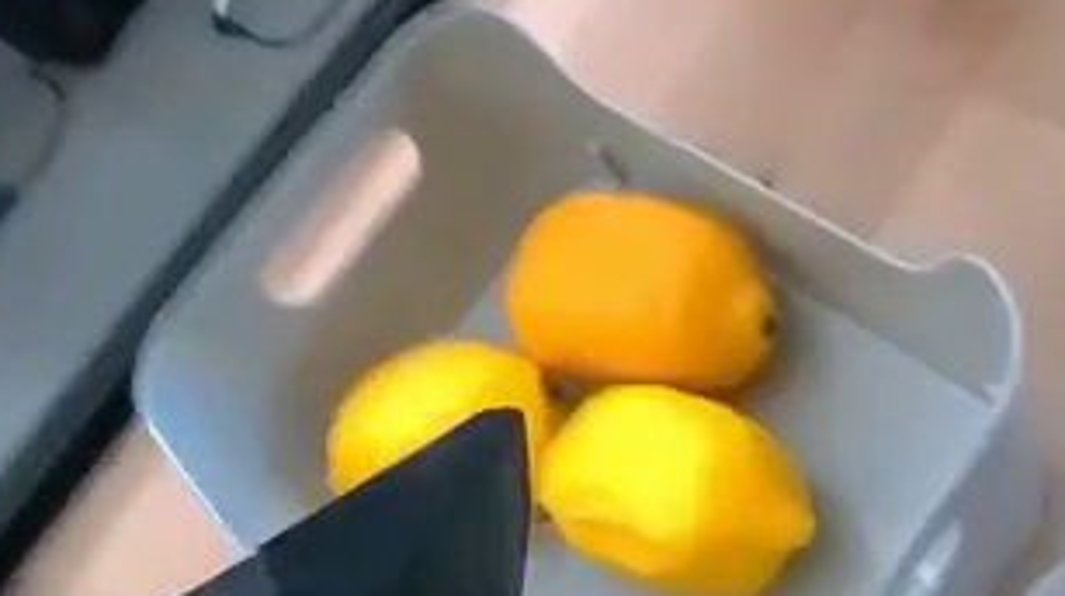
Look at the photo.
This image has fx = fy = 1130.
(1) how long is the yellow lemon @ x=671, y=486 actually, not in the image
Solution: 6.4 cm
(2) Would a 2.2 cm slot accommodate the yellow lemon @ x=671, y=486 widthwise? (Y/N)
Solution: N
